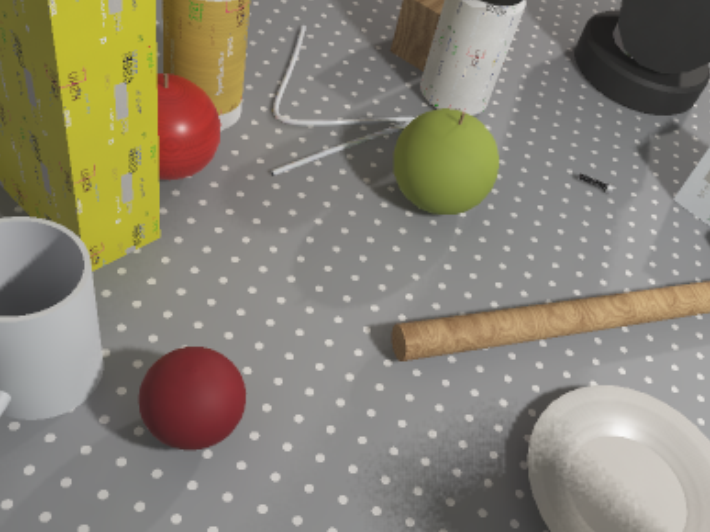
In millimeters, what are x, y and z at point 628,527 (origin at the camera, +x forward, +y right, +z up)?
(445, 166, -159)

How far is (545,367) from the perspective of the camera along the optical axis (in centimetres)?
51.9

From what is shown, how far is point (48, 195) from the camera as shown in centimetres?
48.0

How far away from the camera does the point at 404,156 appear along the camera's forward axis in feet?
1.843

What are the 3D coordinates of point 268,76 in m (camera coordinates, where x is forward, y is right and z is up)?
(0.674, -0.073, 0.163)

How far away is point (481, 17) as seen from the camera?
610 mm

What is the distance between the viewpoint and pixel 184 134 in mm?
525

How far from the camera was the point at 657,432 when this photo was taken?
488 millimetres

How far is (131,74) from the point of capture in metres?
0.421

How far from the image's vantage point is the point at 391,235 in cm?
57.6

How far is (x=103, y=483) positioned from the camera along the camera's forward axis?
1.360 feet
